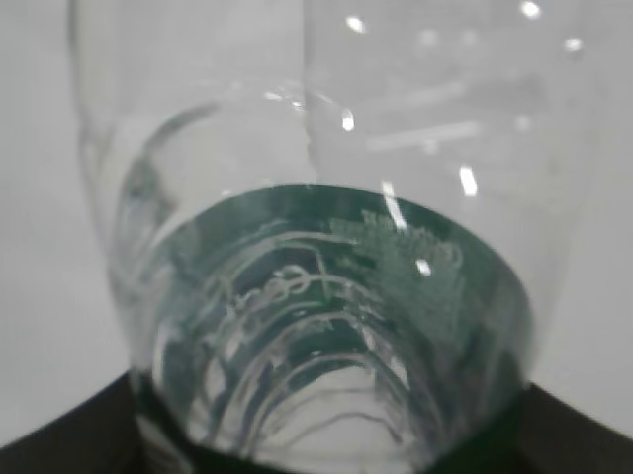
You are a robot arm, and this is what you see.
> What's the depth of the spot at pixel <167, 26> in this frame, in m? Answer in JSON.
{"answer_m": 0.343}
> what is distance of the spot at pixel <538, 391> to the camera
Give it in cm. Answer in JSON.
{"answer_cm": 8.0}
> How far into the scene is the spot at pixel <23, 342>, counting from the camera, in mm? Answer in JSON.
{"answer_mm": 306}
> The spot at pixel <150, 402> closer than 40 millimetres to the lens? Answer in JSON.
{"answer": false}
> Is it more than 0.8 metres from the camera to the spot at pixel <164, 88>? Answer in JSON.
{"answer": false}
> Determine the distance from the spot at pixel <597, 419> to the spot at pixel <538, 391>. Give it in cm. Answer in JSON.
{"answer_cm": 33.1}
